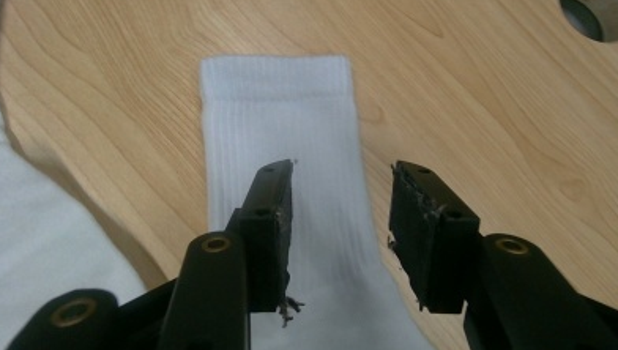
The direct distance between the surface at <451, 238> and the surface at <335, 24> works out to 14 cm.
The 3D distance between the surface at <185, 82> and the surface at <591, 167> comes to 21 cm.
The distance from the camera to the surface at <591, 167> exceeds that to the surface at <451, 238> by 11 cm.
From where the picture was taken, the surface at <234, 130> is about 15 cm away.
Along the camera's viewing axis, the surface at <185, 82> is 16 cm out.
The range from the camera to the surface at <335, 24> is 18 cm.
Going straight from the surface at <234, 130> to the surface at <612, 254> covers 20 cm.
